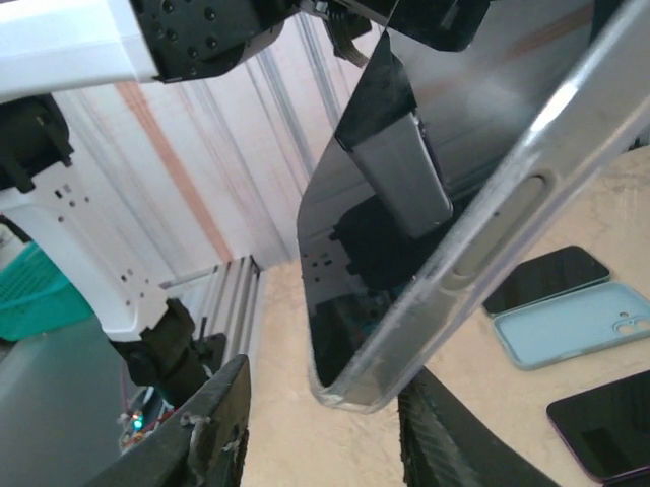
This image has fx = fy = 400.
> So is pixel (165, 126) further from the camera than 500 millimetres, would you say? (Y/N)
Y.
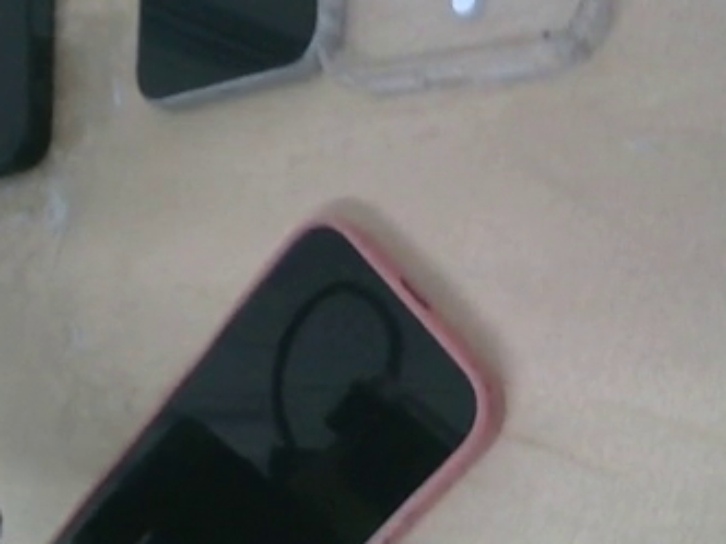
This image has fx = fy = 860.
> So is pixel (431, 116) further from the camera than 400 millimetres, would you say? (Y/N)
N.
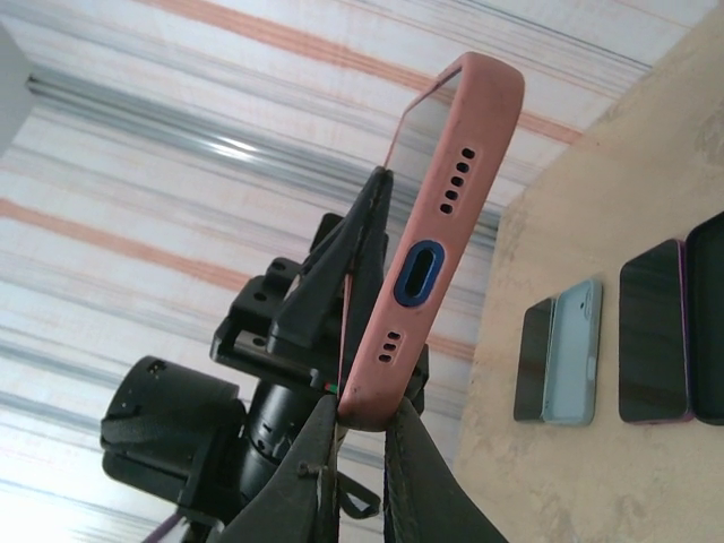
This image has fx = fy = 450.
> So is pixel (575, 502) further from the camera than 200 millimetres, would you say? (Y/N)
Y.
